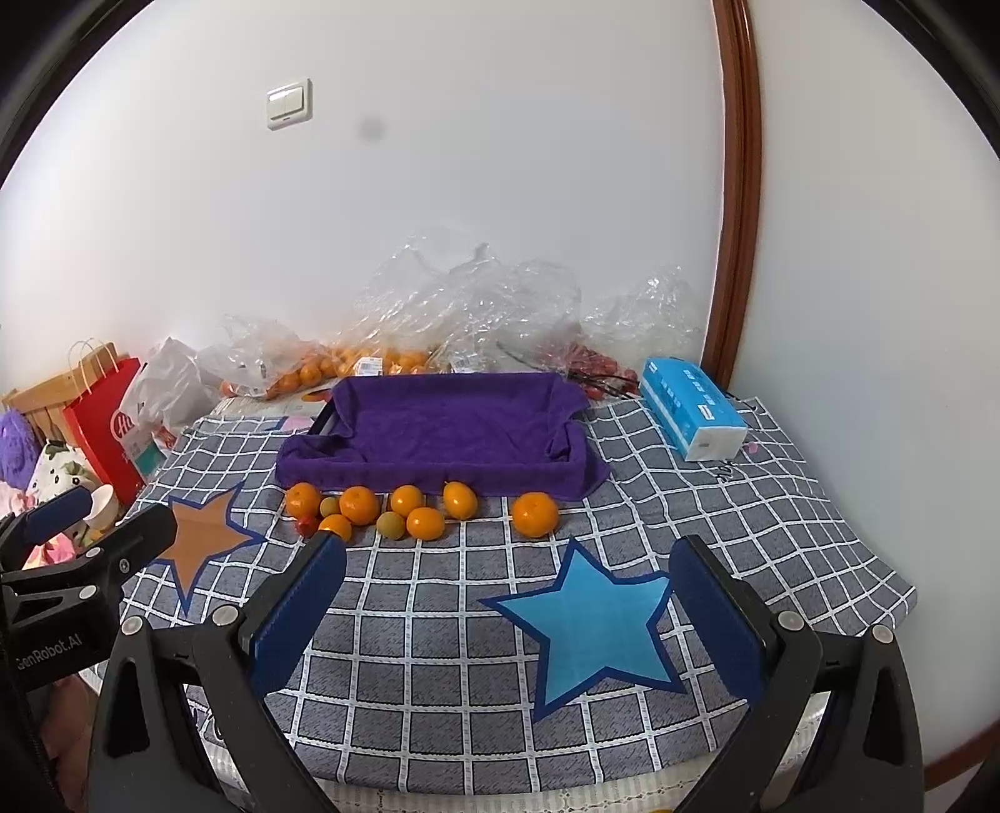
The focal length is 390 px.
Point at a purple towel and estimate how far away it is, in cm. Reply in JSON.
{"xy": [498, 433], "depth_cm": 47.7}
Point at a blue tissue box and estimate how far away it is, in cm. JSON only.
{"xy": [695, 416], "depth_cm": 40.9}
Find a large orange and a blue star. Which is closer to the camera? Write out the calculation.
Large orange: pixel (532, 512), depth ≈ 33.8 cm
Blue star: pixel (592, 622), depth ≈ 27.0 cm
Compare the depths: 27.0 < 33.8
Closer to the camera: blue star
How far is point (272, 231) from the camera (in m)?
0.539
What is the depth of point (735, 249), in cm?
56.3
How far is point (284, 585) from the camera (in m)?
0.075
